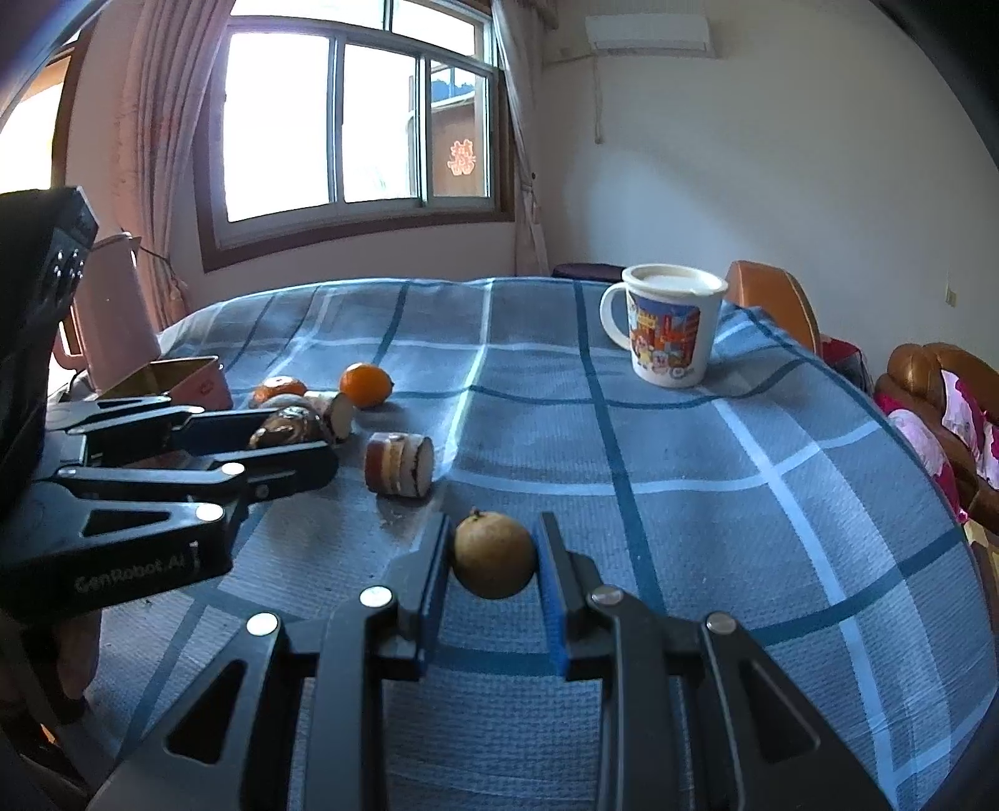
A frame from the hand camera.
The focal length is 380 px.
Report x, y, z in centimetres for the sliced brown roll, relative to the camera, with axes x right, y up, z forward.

(-4.4, -2.0, 19.0)

